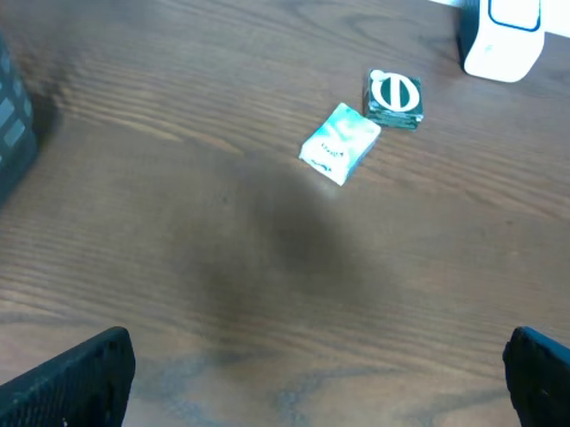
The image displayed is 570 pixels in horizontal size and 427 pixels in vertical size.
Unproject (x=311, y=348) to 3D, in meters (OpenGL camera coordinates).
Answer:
(0.022, -0.110, -0.313)

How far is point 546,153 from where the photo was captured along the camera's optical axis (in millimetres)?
444

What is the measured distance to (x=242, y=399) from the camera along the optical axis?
0.955 feet

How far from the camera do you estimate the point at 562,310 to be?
0.352 m

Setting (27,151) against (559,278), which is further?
(559,278)

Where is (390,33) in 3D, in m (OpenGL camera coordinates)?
(0.142, 0.243, -0.508)

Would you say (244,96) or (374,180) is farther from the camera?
(244,96)

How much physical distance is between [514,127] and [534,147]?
3.5 cm

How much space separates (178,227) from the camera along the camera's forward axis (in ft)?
1.137

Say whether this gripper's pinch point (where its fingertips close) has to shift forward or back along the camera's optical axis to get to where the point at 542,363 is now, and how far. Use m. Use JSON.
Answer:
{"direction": "back", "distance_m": 0.021}

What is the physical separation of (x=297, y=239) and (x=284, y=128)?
127 mm

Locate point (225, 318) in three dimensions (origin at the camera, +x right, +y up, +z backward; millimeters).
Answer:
(-48, -85, -316)

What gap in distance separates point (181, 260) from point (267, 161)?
0.420 ft

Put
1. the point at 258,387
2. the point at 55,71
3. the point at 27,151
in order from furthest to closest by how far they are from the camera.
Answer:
the point at 55,71
the point at 27,151
the point at 258,387

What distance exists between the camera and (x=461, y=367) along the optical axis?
0.318 metres

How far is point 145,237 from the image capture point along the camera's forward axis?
339 millimetres

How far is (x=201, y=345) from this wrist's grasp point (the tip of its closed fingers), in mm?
232

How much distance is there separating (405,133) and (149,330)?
32.7 cm

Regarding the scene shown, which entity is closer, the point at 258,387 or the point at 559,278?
the point at 258,387

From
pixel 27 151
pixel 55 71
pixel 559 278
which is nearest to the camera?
pixel 27 151

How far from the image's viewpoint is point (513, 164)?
0.429m

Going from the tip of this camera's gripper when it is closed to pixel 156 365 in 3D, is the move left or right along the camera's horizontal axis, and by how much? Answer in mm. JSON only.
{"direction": "left", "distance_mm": 102}

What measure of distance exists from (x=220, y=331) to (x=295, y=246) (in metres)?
0.097

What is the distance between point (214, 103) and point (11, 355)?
0.913 feet

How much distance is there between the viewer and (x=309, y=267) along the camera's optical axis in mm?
344

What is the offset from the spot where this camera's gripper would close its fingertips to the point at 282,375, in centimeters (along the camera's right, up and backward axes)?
(-0.9, -9.2, -20.6)

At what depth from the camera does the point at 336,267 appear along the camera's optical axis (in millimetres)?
347
